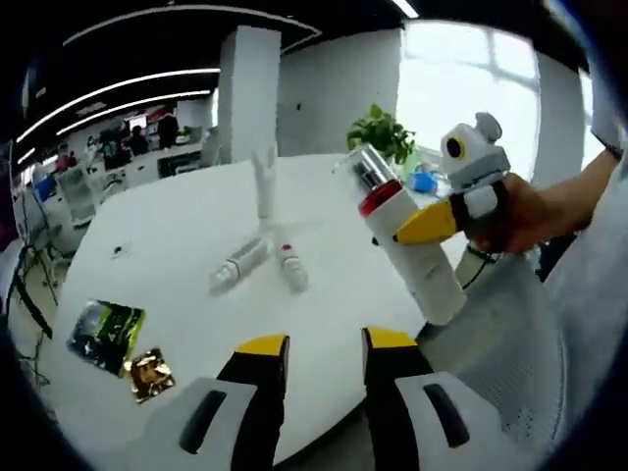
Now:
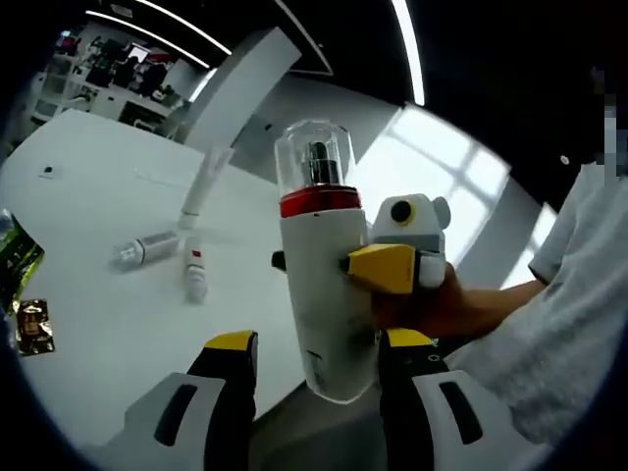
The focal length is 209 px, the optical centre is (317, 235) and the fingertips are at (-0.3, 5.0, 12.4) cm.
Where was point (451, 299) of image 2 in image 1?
[530, 207]
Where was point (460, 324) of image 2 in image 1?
[552, 225]
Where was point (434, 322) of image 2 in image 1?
[523, 233]
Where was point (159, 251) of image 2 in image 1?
[251, 260]
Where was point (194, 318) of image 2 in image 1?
[303, 304]
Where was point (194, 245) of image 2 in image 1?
[282, 241]
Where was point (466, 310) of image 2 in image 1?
[551, 211]
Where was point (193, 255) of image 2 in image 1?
[284, 250]
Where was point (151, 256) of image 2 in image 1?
[246, 267]
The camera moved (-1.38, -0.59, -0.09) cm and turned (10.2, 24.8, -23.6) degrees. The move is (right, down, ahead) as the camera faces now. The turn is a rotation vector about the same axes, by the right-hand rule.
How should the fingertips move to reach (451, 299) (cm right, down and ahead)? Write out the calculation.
In image 1: (530, 207)
Lens distortion: too large to triangulate
Depth by eye ~ 17.6 cm
Right of the camera ~ 13.8 cm
Down from the camera ~ 6.6 cm
From the fingertips = (right, down, depth) - fingertips = (13.8, 6.6, 17.6) - (-0.3, 5.0, 12.4) = (14.1, 1.6, 5.2) cm
Between the fingers? no
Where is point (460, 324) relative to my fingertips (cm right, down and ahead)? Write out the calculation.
In image 1: (552, 225)
Lens distortion: too large to triangulate
Depth by eye ~ 17.8 cm
Right of the camera ~ 16.0 cm
Down from the camera ~ 9.9 cm
From the fingertips = (right, down, depth) - fingertips = (16.0, 9.9, 17.8) - (-0.3, 5.0, 12.4) = (16.3, 4.9, 5.4) cm
Between the fingers? no
